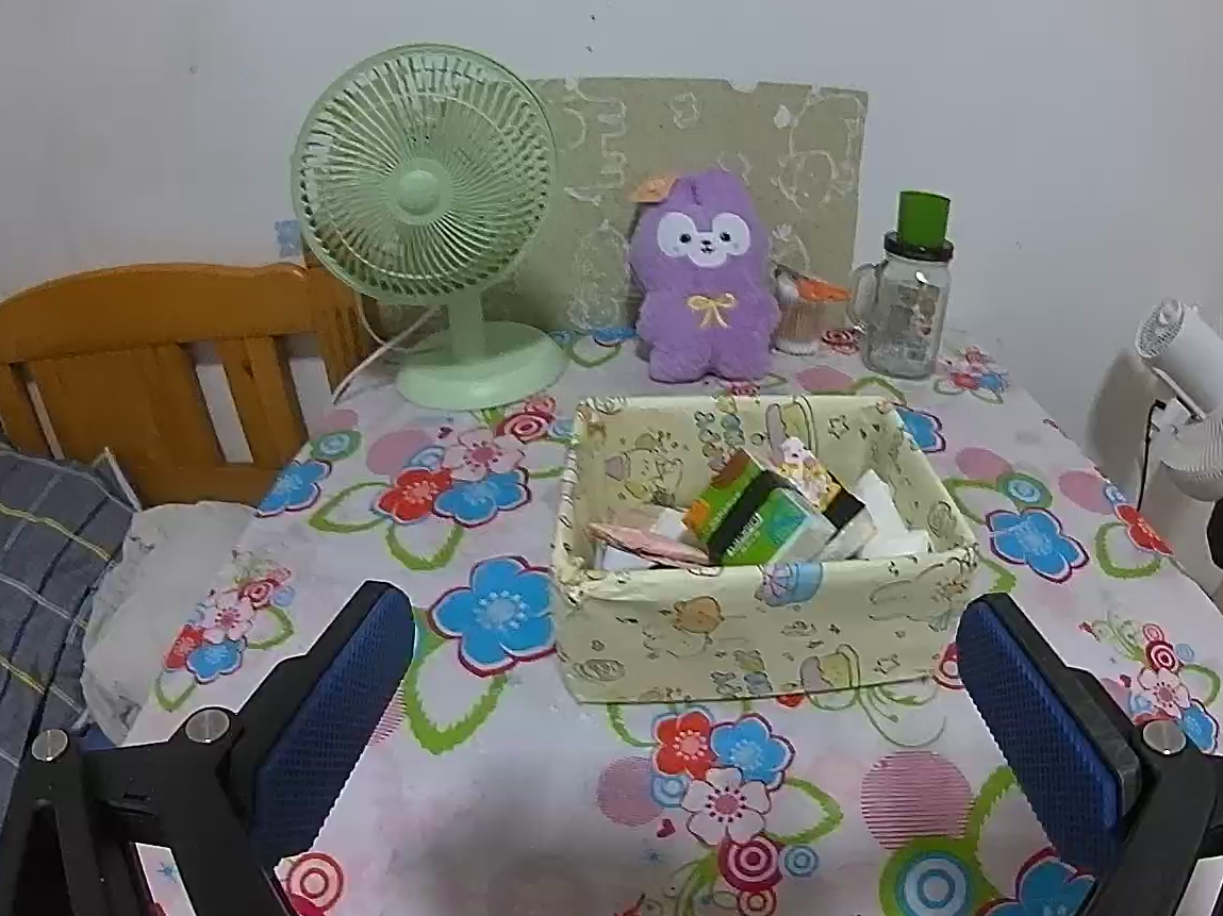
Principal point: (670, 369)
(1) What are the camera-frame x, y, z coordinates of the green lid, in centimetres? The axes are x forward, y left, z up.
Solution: (58.2, -22.9, 18.1)
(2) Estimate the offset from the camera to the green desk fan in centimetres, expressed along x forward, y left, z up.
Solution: (43.2, 19.0, 17.8)
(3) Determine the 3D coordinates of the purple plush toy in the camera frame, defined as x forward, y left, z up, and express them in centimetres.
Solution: (62.0, -2.0, 14.5)
